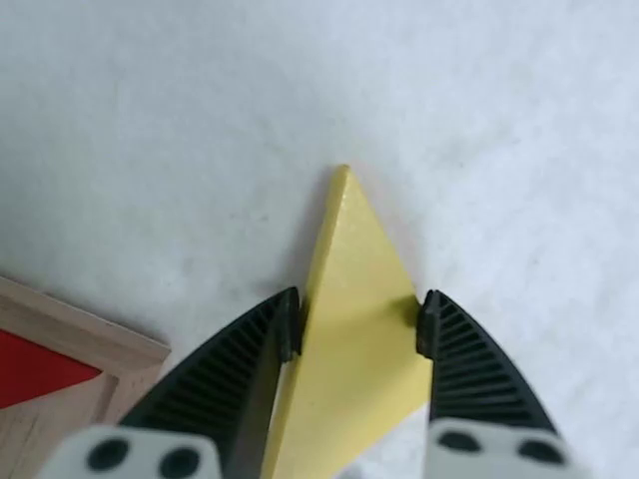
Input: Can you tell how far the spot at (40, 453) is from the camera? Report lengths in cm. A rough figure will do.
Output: 14 cm or so.
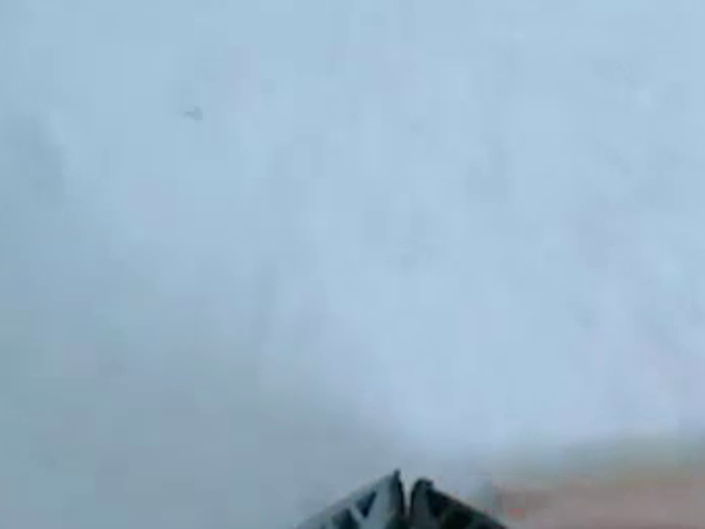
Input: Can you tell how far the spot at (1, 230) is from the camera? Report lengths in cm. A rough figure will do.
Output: 14 cm or so.
